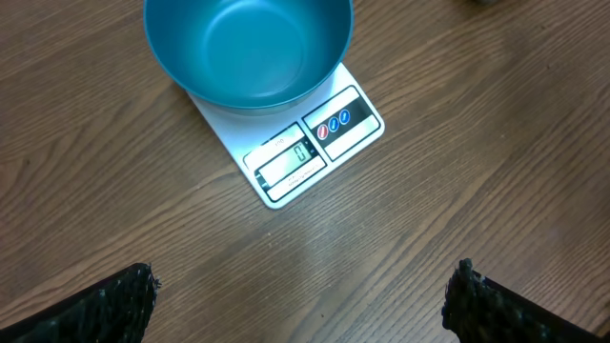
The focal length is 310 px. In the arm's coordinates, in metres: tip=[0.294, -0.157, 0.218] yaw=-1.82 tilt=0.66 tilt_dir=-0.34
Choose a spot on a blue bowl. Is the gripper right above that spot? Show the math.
Blue bowl: pixel (249, 52)
Going straight down, the gripper lands at: (289, 249)
Offset right in the image ~ -0.046 m
Offset up in the image ~ 0.193 m
Image right, in the arm's axes = (cos(yaw), sin(yaw)) = (cos(-1.82), sin(-1.82)) = (-0.247, -0.969)
Image up, in the arm's axes = (-sin(yaw), cos(yaw)) = (0.969, -0.247)
Move = offset right * image right + offset up * image up = -0.046 * (-0.247, -0.969) + 0.193 * (0.969, -0.247) = (0.198, -0.003) m
Goal = tip + move = (0.294, -0.157) + (0.198, -0.003) = (0.492, -0.160) m
Length of the move = sqrt(0.198**2 + (-0.003)**2) = 0.198 m
Lined up (within 0.02 m)? 0.198 >= 0.02, so no
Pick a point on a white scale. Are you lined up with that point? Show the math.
White scale: pixel (289, 146)
Going straight down, the gripper lands at: (289, 249)
Offset right in the image ~ -0.004 m
Offset up in the image ~ 0.103 m
Image right, in the arm's axes = (cos(yaw), sin(yaw)) = (cos(-1.82), sin(-1.82)) = (-0.247, -0.969)
Image up, in the arm's axes = (-sin(yaw), cos(yaw)) = (0.969, -0.247)
Move = offset right * image right + offset up * image up = -0.004 * (-0.247, -0.969) + 0.103 * (0.969, -0.247) = (0.101, -0.022) m
Goal = tip + move = (0.294, -0.157) + (0.101, -0.022) = (0.395, -0.179) m
Length of the move = sqrt(0.101**2 + (-0.022)**2) = 0.103 m
Lined up (within 0.02 m)? 0.103 >= 0.02, so no
